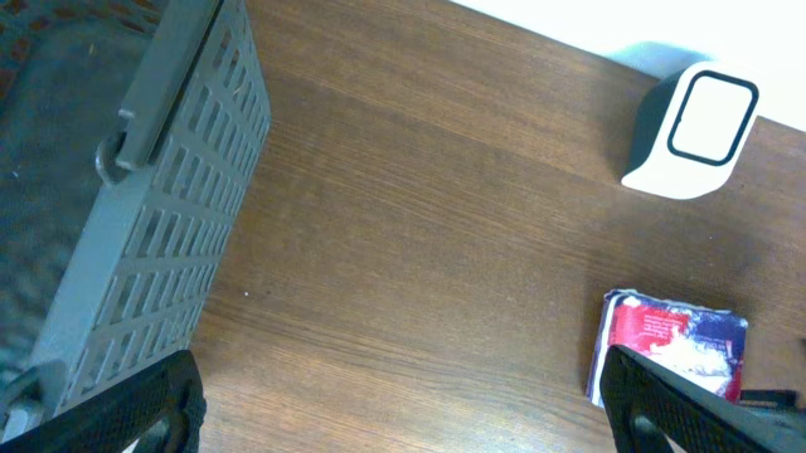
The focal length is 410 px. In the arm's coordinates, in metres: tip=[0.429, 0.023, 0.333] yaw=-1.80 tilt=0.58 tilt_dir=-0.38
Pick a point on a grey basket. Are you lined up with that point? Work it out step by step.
Grey basket: pixel (135, 98)
Going straight down, the gripper lands at: (371, 295)
Offset right in the image ≈ -0.105 m
Offset up in the image ≈ 0.094 m
Image right, in the arm's axes = (cos(yaw), sin(yaw)) = (cos(-1.80), sin(-1.80)) = (-0.227, -0.974)
Image up, in the arm's axes = (-sin(yaw), cos(yaw)) = (0.974, -0.227)
Move = offset right × image right + offset up × image up = -0.105 × (-0.227, -0.974) + 0.094 × (0.974, -0.227) = (0.115, 0.081) m
New position = tip + move = (0.429, 0.023) + (0.115, 0.081) = (0.544, 0.104) m
Distance to move = √(0.115² + 0.081²) = 0.141 m
Lined up (within 0.02 m)? 0.141 ≥ 0.02, so no
